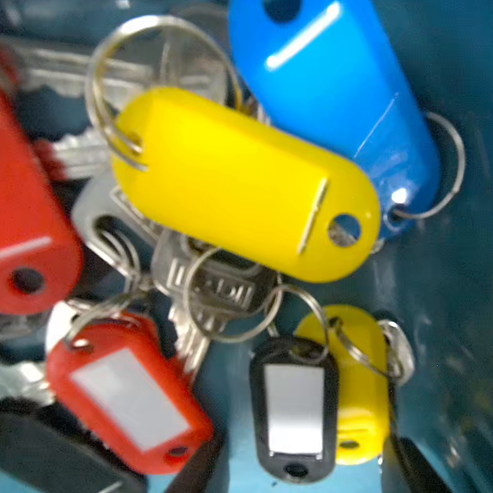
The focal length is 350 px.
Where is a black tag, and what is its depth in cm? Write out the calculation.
Pixel: (295, 386)
Edges: (253, 409), (337, 409)
Apparent size = 337 - 253 = 84 px
Physical size ≈ 1.9 cm
Distance from the camera = focal length · physical size / apparent size = 350 · 1.9 / 84 = 7.9 cm
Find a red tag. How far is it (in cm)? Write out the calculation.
Pixel: (124, 390)
Edges: (94, 433), (164, 359)
Apparent size = √((164 - 94)² + (433 - 359)²) = 102 px
Physical size ≈ 2.5 cm
Distance from the camera = focal length · physical size / apparent size = 350 · 2.5 / 102 = 8.6 cm
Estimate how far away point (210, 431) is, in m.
0.090
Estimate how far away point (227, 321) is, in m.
0.077
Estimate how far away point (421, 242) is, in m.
0.073
